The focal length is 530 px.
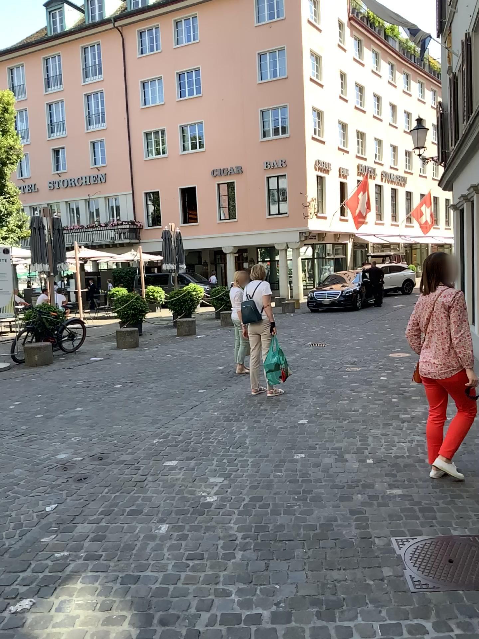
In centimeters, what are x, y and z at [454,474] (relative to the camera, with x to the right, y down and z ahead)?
(149, 109, 372)

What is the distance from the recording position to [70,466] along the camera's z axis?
4.48 m

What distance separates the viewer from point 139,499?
3.75 meters

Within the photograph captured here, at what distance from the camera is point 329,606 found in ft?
8.03

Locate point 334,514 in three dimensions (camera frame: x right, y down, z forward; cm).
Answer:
(59, 123, 335)

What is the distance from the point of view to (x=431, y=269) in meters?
3.61

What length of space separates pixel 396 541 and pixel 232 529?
3.16ft

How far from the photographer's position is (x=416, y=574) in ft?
8.69

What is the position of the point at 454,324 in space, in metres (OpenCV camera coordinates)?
(1.43, 0.05, 3.56)

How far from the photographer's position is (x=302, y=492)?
12.2 feet

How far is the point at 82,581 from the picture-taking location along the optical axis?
2.78m

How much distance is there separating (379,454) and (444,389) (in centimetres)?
91

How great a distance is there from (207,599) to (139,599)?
334 millimetres

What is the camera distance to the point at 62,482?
416 cm

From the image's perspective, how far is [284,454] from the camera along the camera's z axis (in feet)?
14.8
